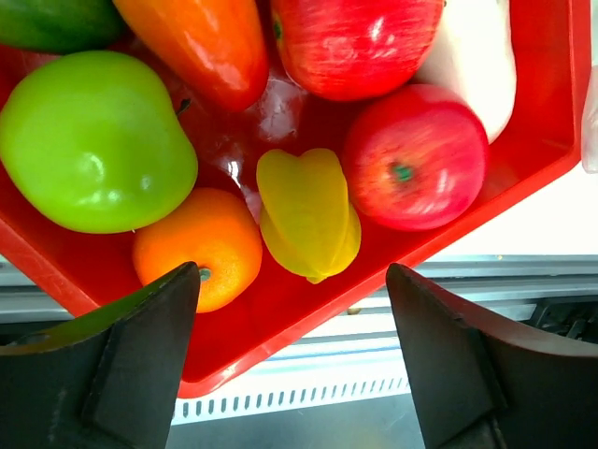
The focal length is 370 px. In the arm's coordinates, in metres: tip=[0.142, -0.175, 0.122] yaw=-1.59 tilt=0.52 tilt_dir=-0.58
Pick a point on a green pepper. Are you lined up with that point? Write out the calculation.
Green pepper: pixel (63, 27)
Spot straight below the gripper: (275, 238)
Error right in the picture ≈ -0.079 m
Error up in the picture ≈ 0.092 m
Picture right, in the arm's axes = (cos(yaw), sin(yaw)) = (cos(-1.59), sin(-1.59)) = (-0.019, -1.000)
Picture up, in the arm's axes = (-sin(yaw), cos(yaw)) = (1.000, -0.019)
Move = error right × picture right + error up × picture up = -0.079 × (-0.019, -1.000) + 0.092 × (1.000, -0.019) = (0.094, 0.077) m
New position = tip + move = (0.142, -0.175) + (0.094, 0.077) = (0.236, -0.098) m
Length of the move = √(0.094² + 0.077²) = 0.122 m
Lined up (within 0.02 m)? 0.122 ≥ 0.02, so no
